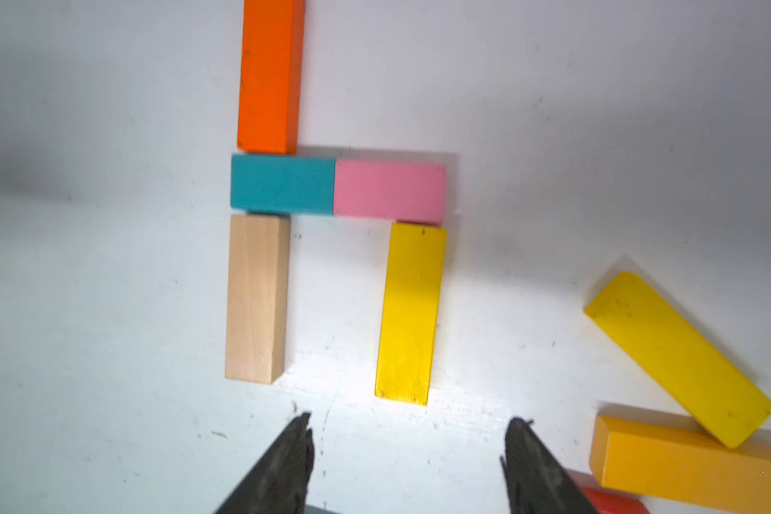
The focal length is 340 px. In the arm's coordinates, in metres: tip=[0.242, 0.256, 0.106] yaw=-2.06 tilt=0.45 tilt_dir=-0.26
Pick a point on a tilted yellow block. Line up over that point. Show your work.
Tilted yellow block: at (678, 358)
Going straight down, the gripper lands at: (415, 344)
Error right in the image ~ 0.128 m
Error up in the image ~ -0.001 m
Image right, in the arm's axes = (cos(yaw), sin(yaw)) = (cos(-2.06), sin(-2.06)) = (-0.470, -0.883)
Image up, in the arm's axes = (-sin(yaw), cos(yaw)) = (0.883, -0.470)
Move = error right * image right + error up * image up = 0.128 * (-0.470, -0.883) + (-0.001) * (0.883, -0.470) = (-0.061, -0.113) m
Goal = tip + move = (0.242, 0.256) + (-0.061, -0.113) = (0.181, 0.143) m
Distance to move = sqrt((-0.061)**2 + (-0.113)**2) = 0.128 m
Lined up before moving (within 0.02 m)? 0.128 >= 0.02, so no
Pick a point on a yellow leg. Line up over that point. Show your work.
Yellow leg: at (410, 313)
Going straight down, the gripper lands at: (415, 344)
Error right in the image ~ -0.004 m
Error up in the image ~ 0.015 m
Image right, in the arm's axes = (cos(yaw), sin(yaw)) = (cos(-2.06), sin(-2.06)) = (-0.470, -0.883)
Image up, in the arm's axes = (-sin(yaw), cos(yaw)) = (0.883, -0.470)
Move = error right * image right + error up * image up = -0.004 * (-0.470, -0.883) + 0.015 * (0.883, -0.470) = (0.015, -0.004) m
Goal = tip + move = (0.242, 0.256) + (0.015, -0.004) = (0.257, 0.252) m
Distance to move = sqrt(0.015**2 + (-0.004)**2) = 0.016 m
Lined up before moving (within 0.02 m)? 0.016 < 0.02, so yes
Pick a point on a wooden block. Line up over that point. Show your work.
Wooden block: at (258, 298)
Going straight down, the gripper lands at: (415, 344)
Error right in the image ~ -0.088 m
Error up in the image ~ 0.020 m
Image right, in the arm's axes = (cos(yaw), sin(yaw)) = (cos(-2.06), sin(-2.06)) = (-0.470, -0.883)
Image up, in the arm's axes = (-sin(yaw), cos(yaw)) = (0.883, -0.470)
Move = error right * image right + error up * image up = -0.088 * (-0.470, -0.883) + 0.020 * (0.883, -0.470) = (0.059, 0.068) m
Goal = tip + move = (0.242, 0.256) + (0.059, 0.068) = (0.301, 0.324) m
Distance to move = sqrt(0.059**2 + 0.068**2) = 0.090 m
Lined up before moving (within 0.02 m)? 0.090 >= 0.02, so no
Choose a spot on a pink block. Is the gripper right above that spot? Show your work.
Pink block: at (390, 191)
Going straight down, the gripper lands at: (415, 344)
Error right in the image ~ -0.014 m
Error up in the image ~ 0.075 m
Image right, in the arm's axes = (cos(yaw), sin(yaw)) = (cos(-2.06), sin(-2.06)) = (-0.470, -0.883)
Image up, in the arm's axes = (-sin(yaw), cos(yaw)) = (0.883, -0.470)
Move = error right * image right + error up * image up = -0.014 * (-0.470, -0.883) + 0.075 * (0.883, -0.470) = (0.073, -0.023) m
Goal = tip + move = (0.242, 0.256) + (0.073, -0.023) = (0.315, 0.233) m
Distance to move = sqrt(0.073**2 + (-0.023)**2) = 0.077 m
Lined up (within 0.02 m)? 0.077 >= 0.02, so no
